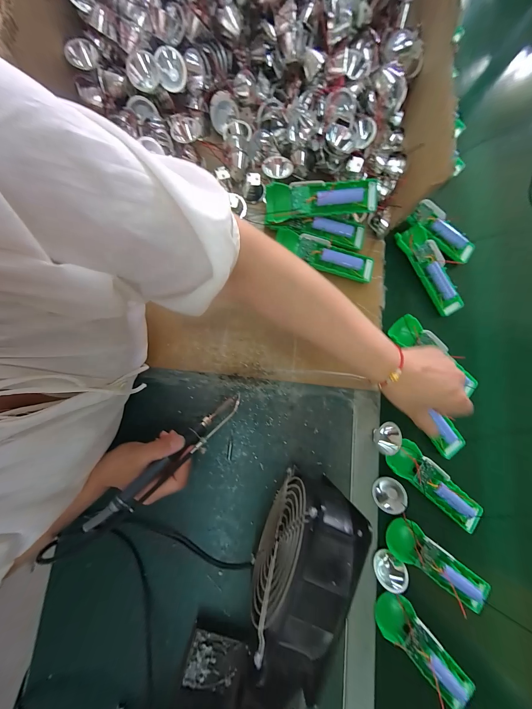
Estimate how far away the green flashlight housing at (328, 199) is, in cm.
36.7
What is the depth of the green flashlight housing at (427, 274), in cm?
42.3
